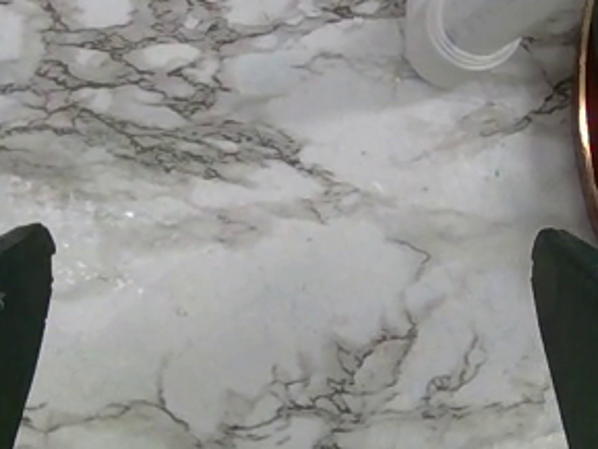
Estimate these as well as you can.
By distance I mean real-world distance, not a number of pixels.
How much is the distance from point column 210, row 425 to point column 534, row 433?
Roughly 12.1 centimeters
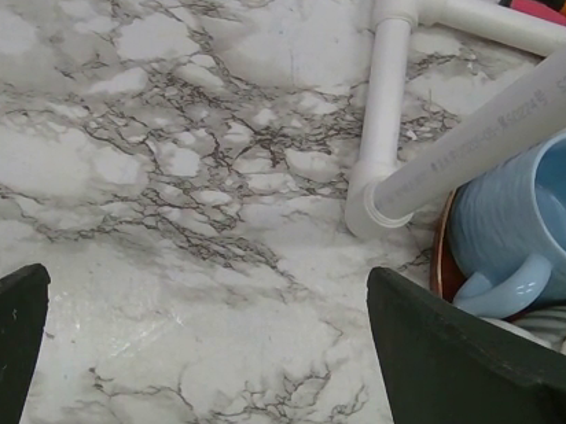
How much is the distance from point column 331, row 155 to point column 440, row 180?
Roughly 13.1 centimeters
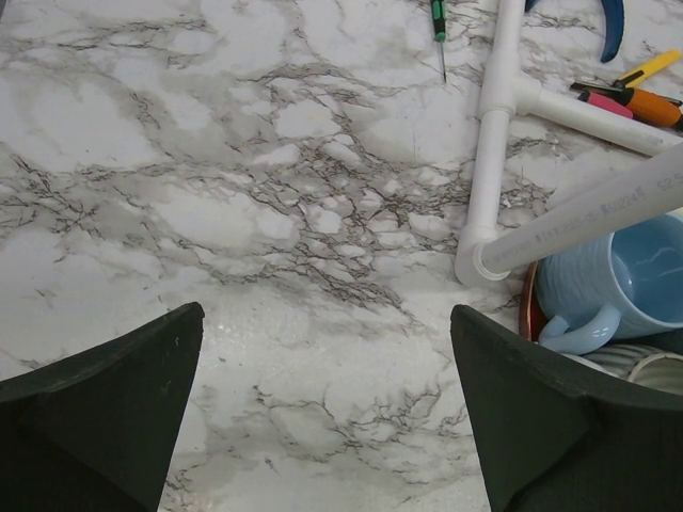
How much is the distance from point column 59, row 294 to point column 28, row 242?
Roughly 4.8 centimeters
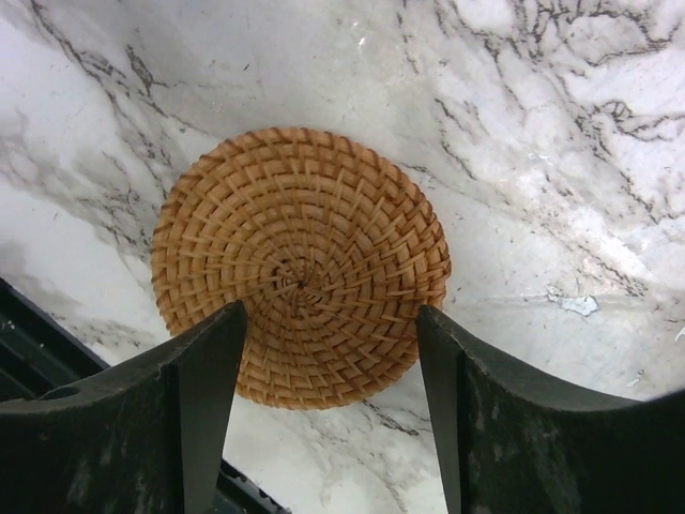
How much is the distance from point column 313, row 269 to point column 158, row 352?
Roughly 6.0 centimeters
